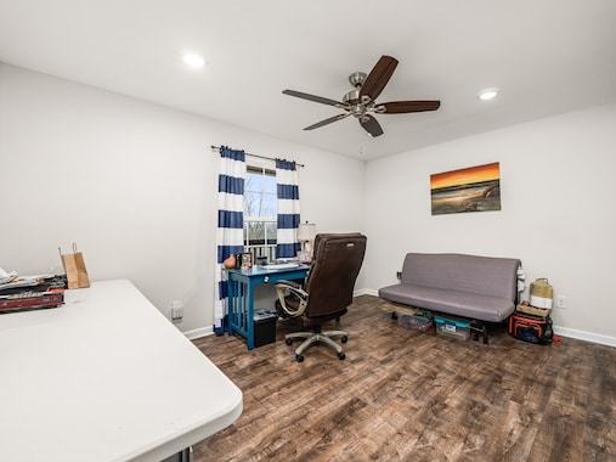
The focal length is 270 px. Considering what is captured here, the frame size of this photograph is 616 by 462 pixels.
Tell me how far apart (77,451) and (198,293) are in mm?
2778

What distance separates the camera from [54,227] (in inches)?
101

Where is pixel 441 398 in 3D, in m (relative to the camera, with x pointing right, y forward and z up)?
(0.95, 1.84, -1.17)

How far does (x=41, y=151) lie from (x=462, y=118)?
13.1 ft

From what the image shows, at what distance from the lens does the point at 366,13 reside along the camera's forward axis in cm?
159

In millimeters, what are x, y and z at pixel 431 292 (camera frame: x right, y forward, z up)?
(1536, 3191, -743)

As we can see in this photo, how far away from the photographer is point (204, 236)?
10.7 ft

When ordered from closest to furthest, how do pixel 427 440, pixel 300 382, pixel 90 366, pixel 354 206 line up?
pixel 90 366 → pixel 427 440 → pixel 300 382 → pixel 354 206

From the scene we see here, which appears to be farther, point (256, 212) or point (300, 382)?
point (256, 212)

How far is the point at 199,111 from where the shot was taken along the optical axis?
308 cm

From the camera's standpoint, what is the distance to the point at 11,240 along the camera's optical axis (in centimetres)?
243

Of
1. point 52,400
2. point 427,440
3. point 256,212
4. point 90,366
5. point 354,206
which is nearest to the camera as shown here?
point 52,400

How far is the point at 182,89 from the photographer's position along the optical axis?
263 centimetres

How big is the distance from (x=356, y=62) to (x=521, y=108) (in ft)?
6.48

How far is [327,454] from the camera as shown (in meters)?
1.47

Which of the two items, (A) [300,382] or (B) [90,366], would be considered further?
(A) [300,382]

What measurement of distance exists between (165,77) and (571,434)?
3788 mm

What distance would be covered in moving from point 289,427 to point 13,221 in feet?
8.55

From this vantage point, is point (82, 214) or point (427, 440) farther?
point (82, 214)

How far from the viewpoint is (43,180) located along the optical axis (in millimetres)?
2516

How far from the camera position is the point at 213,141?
10.8 feet

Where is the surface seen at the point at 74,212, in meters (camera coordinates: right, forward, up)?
(-1.97, 2.62, 0.17)

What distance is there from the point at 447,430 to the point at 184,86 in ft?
10.8
